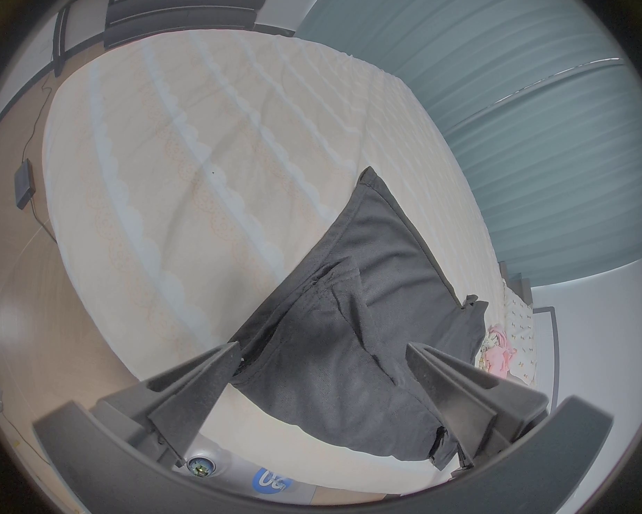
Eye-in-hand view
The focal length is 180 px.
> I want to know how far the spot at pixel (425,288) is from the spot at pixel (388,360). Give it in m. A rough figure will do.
~0.14 m
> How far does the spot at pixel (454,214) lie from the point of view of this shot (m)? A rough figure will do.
~0.49 m
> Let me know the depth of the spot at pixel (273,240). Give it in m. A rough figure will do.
~0.15 m
